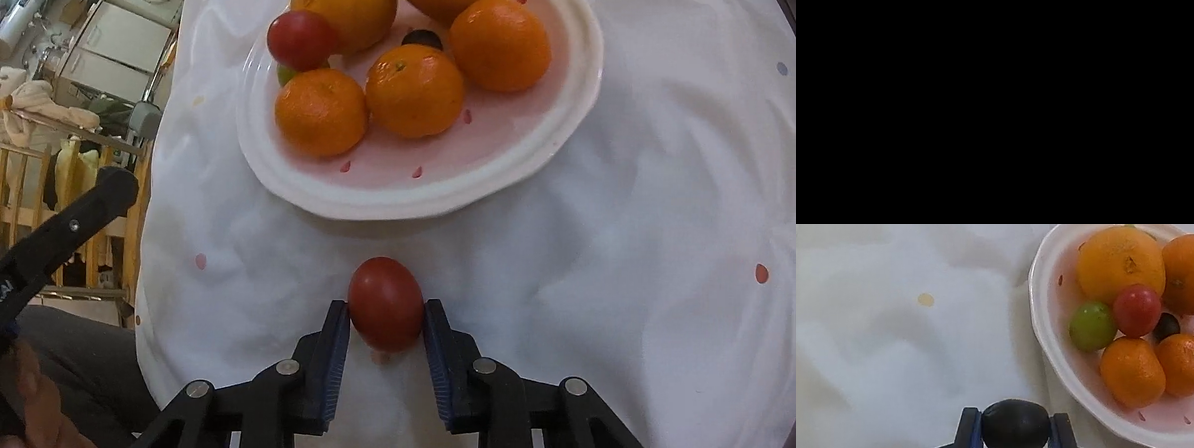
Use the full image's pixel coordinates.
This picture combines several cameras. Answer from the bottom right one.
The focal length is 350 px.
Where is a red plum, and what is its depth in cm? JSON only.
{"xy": [1137, 311], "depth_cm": 19.1}
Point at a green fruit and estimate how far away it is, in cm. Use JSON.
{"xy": [1092, 326], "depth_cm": 21.1}
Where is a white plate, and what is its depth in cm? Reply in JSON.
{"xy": [1182, 441], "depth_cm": 18.9}
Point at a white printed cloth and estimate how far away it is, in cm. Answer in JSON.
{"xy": [927, 226], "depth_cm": 23.0}
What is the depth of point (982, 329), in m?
0.213
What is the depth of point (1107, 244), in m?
0.215
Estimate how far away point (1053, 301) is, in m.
0.230
